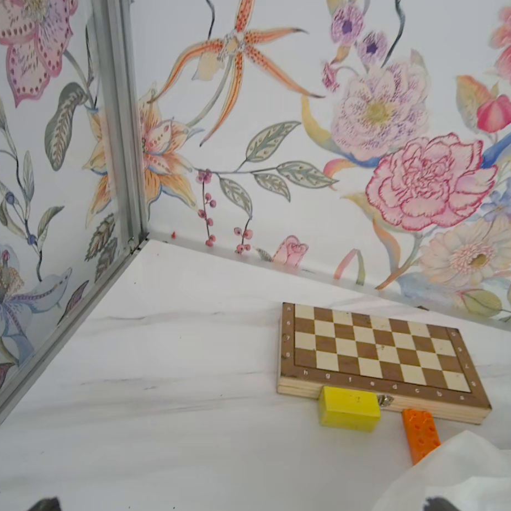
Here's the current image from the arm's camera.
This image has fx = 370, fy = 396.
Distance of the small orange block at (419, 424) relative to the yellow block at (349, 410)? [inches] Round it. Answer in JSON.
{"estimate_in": 3}
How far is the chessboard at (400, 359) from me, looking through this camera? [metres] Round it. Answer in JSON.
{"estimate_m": 0.45}
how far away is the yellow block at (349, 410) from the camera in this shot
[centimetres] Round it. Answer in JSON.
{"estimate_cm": 40}
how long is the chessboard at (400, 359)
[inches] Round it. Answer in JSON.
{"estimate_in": 9}
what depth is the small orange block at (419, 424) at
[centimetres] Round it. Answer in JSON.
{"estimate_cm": 41}
